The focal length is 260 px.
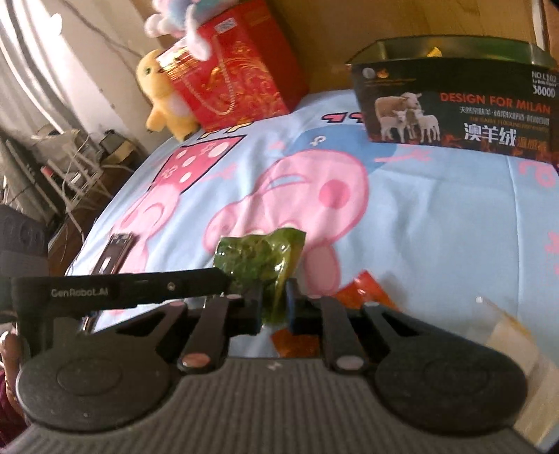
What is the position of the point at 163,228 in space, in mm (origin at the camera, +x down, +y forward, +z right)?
(3, 309, -141)

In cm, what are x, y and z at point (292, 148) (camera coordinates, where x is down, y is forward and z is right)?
(-9.0, 29.4, 2.0)

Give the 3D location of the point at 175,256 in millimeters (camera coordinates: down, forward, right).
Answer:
(33, 258, -104)

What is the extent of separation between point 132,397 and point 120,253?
12.90 inches

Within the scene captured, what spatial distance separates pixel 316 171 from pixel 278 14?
319mm

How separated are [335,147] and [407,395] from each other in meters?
0.251

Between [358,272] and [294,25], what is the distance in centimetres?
40.9

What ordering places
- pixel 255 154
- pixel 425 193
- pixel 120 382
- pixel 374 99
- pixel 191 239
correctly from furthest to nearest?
pixel 255 154, pixel 191 239, pixel 374 99, pixel 425 193, pixel 120 382

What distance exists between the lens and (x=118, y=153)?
615 mm

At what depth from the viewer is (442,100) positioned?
161 millimetres

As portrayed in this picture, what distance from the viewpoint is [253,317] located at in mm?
88

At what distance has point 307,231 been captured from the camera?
0.201 meters

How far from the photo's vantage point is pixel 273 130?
1.166 ft

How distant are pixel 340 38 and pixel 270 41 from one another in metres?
0.112

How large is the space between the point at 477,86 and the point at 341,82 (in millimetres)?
294

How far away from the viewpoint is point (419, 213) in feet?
0.537

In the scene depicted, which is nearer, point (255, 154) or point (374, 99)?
point (374, 99)

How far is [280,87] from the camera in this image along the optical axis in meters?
0.361

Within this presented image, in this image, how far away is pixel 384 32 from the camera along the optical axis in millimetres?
286

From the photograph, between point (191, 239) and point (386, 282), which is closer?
point (386, 282)

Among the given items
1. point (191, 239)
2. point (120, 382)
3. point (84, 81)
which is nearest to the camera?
point (120, 382)

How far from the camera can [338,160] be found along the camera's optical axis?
0.794 feet
